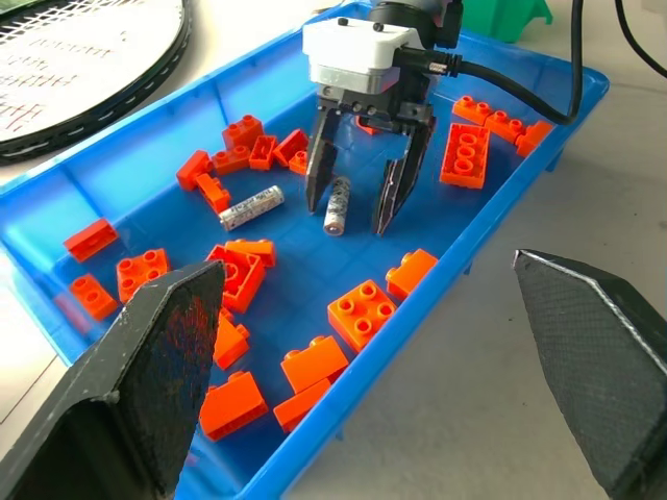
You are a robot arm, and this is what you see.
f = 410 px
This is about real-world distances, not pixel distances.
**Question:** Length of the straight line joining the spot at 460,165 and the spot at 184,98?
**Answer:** Around 19.3 cm.

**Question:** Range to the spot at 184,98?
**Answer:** Around 27.7 cm.

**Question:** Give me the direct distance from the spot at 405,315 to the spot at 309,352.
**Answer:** Around 5.5 cm.

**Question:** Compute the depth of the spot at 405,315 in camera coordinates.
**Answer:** Around 17.9 cm.

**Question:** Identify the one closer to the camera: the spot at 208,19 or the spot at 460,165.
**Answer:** The spot at 460,165.

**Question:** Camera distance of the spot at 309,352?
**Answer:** Around 20.4 cm.

